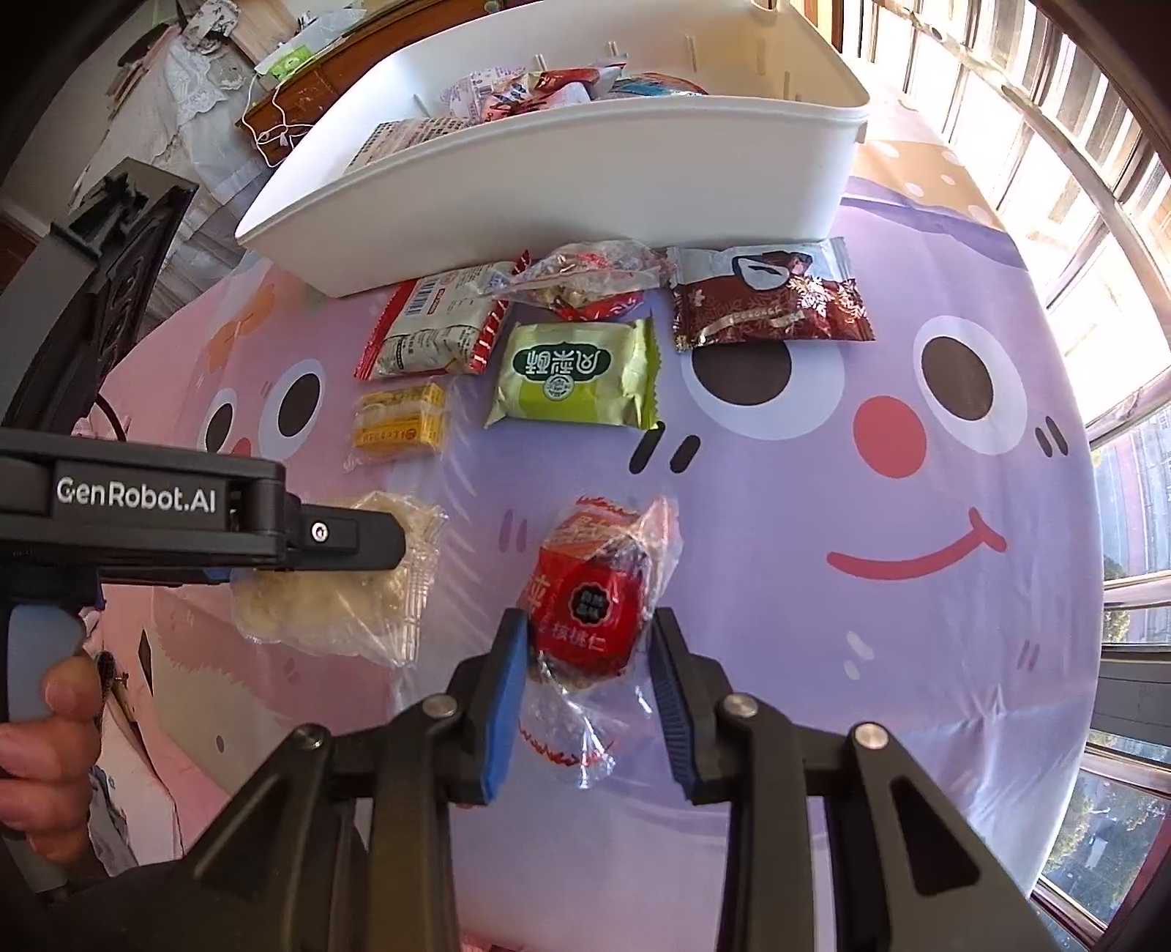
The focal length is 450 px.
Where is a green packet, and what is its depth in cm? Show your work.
Position in the image: (563, 371)
Edge pixels: (499, 370), (656, 374)
Span in the image = √((656 - 499)² + (374 - 370)²) = 157 px
True span ≈ 6.1 cm
Depth = focal length · true span / span in the image = 450 · 6.1 / 157 = 17.5 cm
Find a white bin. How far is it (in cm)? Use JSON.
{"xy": [741, 163], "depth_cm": 11.6}
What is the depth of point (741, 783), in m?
0.061
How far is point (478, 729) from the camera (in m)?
0.072
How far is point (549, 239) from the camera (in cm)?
17.9
